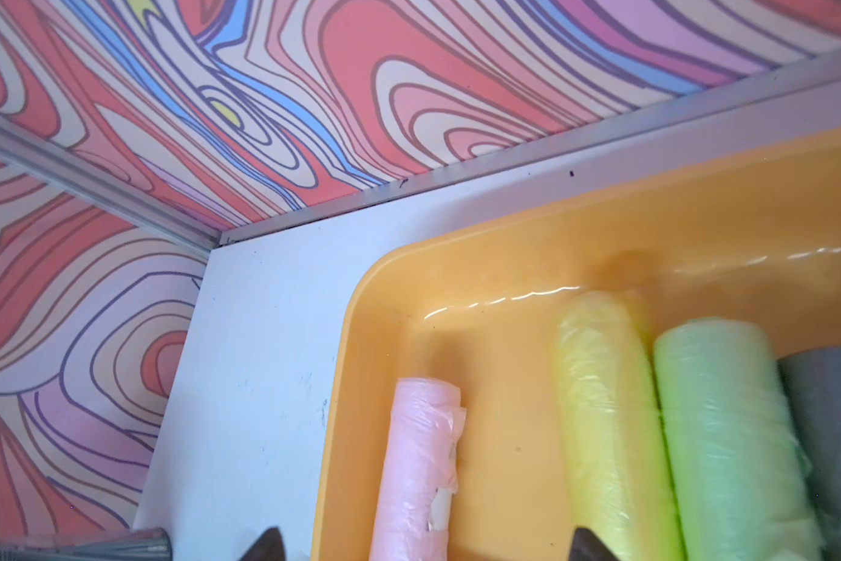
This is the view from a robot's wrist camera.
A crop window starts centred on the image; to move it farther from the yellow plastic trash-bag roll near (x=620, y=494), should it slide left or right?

left

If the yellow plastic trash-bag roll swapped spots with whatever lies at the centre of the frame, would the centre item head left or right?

right

